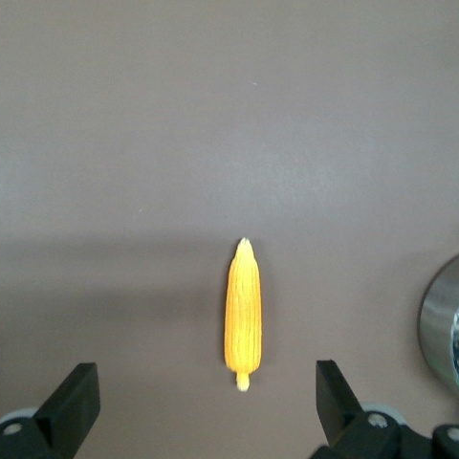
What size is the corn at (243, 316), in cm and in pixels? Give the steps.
True span ≈ 21.6 cm
Edges: (243, 238), (243, 391)
Span in pixels = 391 - 238 = 153 px
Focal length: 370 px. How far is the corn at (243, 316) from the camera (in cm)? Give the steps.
Distance from the camera = focal length · true span / span in pixels = 370 · 21.6 / 153 = 52.2 cm
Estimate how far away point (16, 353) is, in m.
0.526
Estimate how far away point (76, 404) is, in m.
0.127
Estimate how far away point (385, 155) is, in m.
0.509
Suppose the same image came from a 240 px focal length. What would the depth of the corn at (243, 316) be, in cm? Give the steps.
Distance from the camera = focal length · true span / span in pixels = 240 · 21.6 / 153 = 33.9 cm
